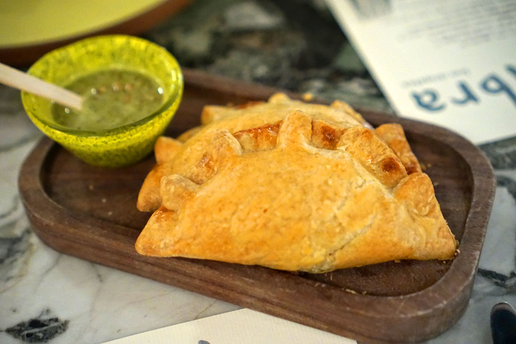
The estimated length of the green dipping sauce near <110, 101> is 5 centimeters.
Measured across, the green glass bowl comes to 8 centimeters.
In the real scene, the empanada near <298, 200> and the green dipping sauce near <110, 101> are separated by 12 centimeters, point to point.
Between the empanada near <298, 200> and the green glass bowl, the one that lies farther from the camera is the green glass bowl.
